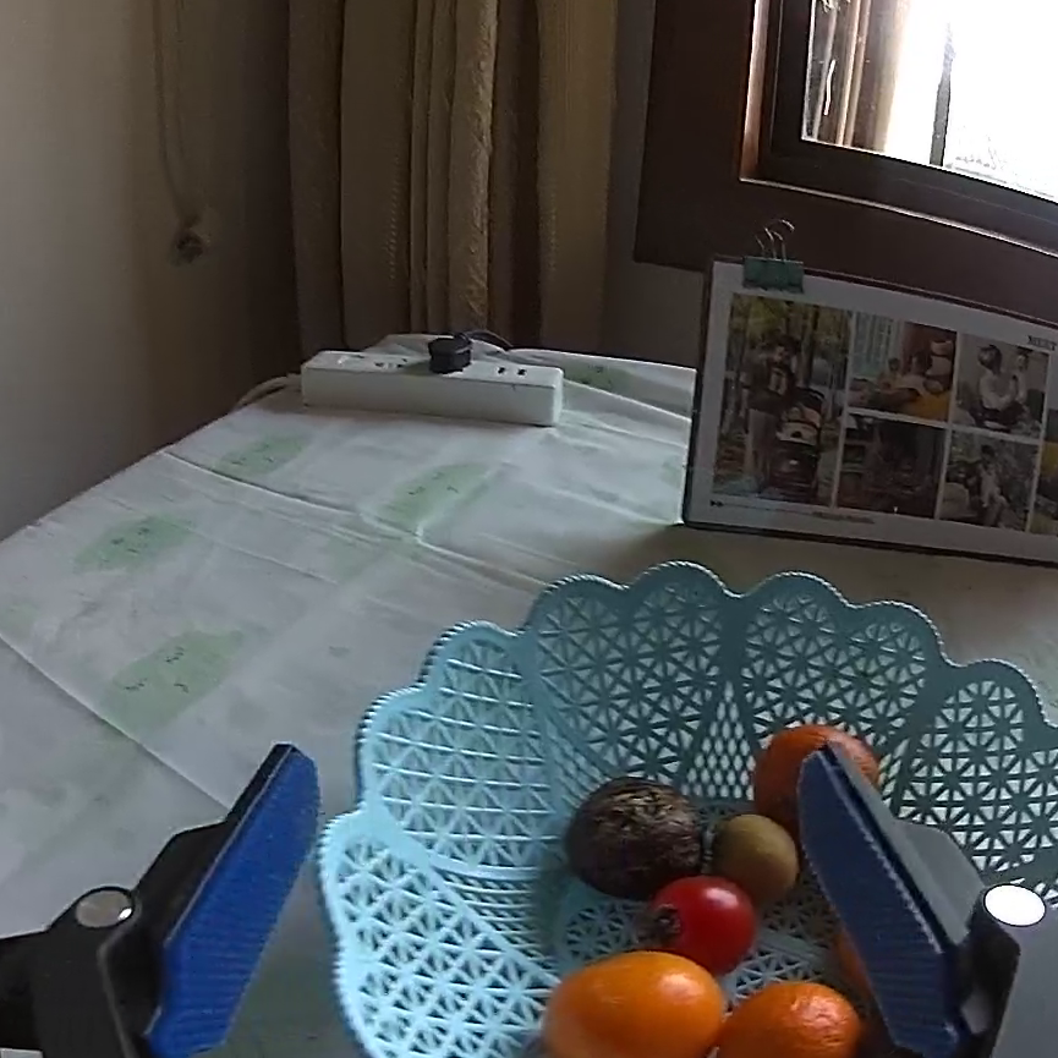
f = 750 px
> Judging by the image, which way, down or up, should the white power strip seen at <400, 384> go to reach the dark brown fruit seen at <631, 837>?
Down.
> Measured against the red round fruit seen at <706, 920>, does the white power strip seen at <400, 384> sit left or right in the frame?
Left.
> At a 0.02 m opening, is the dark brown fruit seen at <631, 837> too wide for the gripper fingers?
Yep.
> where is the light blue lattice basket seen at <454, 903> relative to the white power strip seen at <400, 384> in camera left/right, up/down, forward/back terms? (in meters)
Right: 0.079 m / down: 0.208 m / back: 0.322 m.
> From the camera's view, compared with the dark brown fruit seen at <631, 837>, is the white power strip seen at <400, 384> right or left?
Left.
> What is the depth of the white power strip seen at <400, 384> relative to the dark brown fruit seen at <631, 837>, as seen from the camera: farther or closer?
Farther.
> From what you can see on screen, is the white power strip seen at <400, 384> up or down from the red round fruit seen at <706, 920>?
Up.
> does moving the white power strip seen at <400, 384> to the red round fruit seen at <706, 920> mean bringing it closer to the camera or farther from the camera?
Closer.
